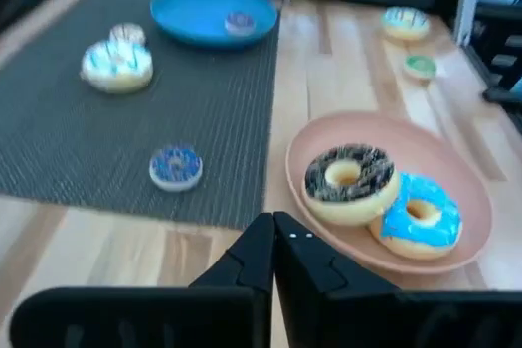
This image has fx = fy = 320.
**Question:** If you scatter-plot the objects' pixel coordinates on matplotlib's default y-up axes without inverting them, which of the blue donut near [436, 234] or the white donut near [116, 70] is plotted higher?
**Answer:** The blue donut.

**Question:** Treating the image as a 2D array with row 0 at the bottom, is the blue donut near [436, 234] in a higher-numbered row than the white donut near [116, 70]?
**Answer:** No.

**Question:** Suppose you skip the blue donut near [436, 234] except when it is farther from the camera than the white donut near [116, 70]. Do you skip the blue donut near [436, 234]?
**Answer:** Yes.

**Question:** Trimming the picture from its left side, which would disappear sooner: the white donut near [116, 70] or the blue donut near [436, 234]?
**Answer:** The white donut.

**Question:** If a detector's box for the white donut near [116, 70] landed squarely on the blue donut near [436, 234], is the box displaced to the right or left of where it belongs?
**Answer:** Right.

**Question:** Would a student be correct in claiming the camera is closer to the blue donut near [436, 234] than to the white donut near [116, 70]?
**Answer:** Yes.

